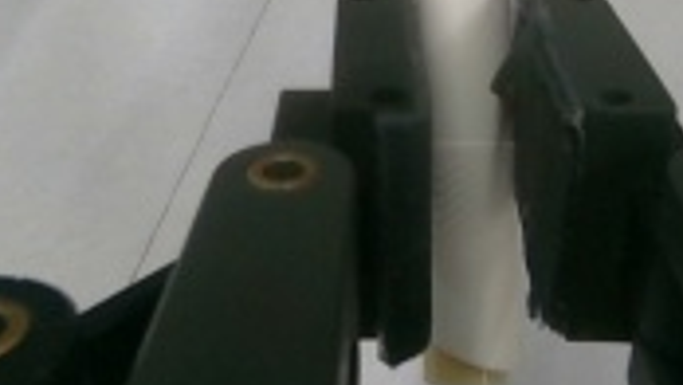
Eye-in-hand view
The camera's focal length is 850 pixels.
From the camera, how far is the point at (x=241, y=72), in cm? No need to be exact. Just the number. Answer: 17
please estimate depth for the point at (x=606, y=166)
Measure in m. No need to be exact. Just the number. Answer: 0.08
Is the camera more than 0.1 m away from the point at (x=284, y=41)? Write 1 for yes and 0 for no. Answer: 1
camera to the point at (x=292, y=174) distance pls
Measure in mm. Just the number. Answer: 82
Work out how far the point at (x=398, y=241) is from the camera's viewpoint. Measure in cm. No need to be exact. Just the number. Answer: 9
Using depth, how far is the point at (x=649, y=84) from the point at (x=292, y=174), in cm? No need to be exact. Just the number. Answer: 4
